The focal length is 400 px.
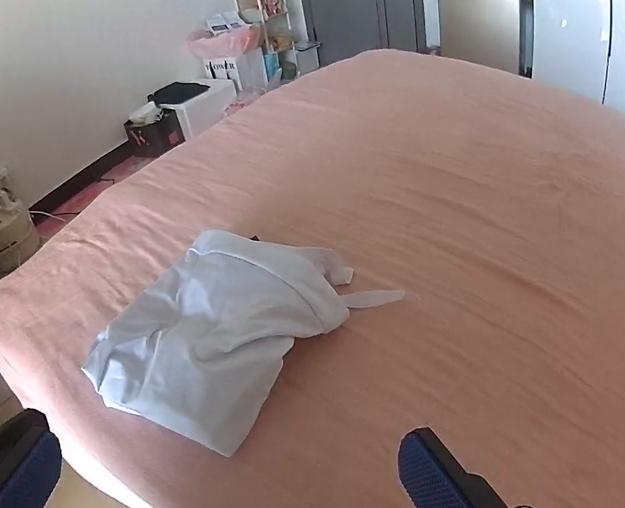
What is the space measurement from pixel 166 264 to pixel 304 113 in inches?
19.90

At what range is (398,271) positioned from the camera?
1.501ft

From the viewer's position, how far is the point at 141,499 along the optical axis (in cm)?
27.7

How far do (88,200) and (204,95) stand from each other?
2.557 feet

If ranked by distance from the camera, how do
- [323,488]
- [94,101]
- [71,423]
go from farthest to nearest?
[94,101], [71,423], [323,488]

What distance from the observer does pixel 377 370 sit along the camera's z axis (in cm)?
35.9

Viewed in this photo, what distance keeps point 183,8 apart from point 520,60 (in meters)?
1.811

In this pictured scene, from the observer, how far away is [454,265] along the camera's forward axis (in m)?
0.459

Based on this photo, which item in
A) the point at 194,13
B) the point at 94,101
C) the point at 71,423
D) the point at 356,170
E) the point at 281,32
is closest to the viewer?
the point at 71,423

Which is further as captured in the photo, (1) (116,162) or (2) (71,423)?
(1) (116,162)

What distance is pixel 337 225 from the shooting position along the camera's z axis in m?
0.529

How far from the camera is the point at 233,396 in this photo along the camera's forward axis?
0.306 metres

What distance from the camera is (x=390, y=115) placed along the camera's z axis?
2.656 ft

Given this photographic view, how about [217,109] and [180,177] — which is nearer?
[180,177]

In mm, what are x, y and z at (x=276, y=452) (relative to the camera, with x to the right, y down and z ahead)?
(-25, 164, 301)

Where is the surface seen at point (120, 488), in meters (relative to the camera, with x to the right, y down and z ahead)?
(-0.174, 0.220, 0.296)

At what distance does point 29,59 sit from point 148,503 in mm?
1788

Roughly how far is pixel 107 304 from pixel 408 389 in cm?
36.2

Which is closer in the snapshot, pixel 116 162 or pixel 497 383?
pixel 497 383

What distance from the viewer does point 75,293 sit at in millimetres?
460

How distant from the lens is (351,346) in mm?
382

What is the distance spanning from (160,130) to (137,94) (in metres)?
0.295

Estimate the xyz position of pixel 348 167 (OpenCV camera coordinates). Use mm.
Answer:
(63, -143, 650)
